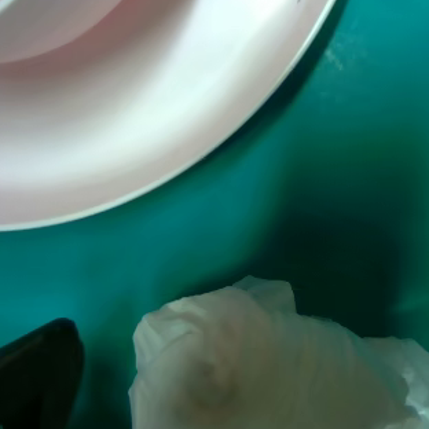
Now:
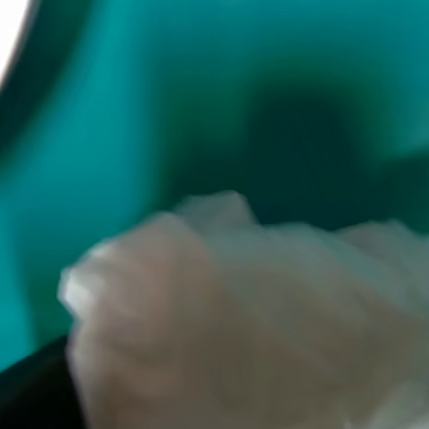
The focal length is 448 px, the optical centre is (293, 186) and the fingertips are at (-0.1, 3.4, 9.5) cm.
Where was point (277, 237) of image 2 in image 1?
[315, 326]
